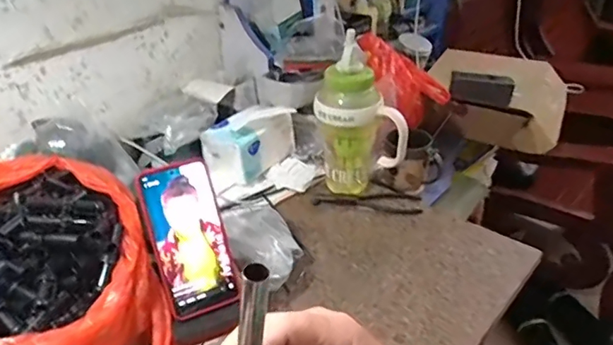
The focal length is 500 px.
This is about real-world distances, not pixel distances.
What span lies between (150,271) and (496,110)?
0.798 metres

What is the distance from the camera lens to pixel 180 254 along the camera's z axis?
544mm

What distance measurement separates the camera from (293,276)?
2.259ft

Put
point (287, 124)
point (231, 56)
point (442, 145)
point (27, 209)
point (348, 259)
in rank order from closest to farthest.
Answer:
point (27, 209) → point (348, 259) → point (287, 124) → point (231, 56) → point (442, 145)

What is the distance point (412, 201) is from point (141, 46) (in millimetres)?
536

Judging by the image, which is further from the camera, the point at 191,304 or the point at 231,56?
the point at 231,56

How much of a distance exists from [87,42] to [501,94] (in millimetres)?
813

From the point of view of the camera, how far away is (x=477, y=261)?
0.708m

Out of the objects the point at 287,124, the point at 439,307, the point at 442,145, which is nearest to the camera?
the point at 439,307

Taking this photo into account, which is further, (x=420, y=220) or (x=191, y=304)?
(x=420, y=220)

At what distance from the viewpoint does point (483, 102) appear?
42.50 inches

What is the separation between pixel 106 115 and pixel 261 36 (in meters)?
0.336

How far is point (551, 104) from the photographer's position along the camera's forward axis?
122.0 centimetres

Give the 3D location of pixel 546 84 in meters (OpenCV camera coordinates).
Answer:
(0.583, -0.214, 1.221)

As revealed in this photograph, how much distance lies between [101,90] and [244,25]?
11.52 inches

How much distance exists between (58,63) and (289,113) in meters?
0.376

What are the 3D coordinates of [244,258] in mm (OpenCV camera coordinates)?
(-77, 107, 629)

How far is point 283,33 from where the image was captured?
1.006 metres

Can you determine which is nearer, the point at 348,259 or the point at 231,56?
the point at 348,259

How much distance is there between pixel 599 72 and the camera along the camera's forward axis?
5.982 ft

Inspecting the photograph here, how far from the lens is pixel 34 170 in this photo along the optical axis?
571mm

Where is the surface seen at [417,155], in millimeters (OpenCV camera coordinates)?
(198, -30, 893)

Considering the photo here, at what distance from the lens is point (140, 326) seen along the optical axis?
528mm
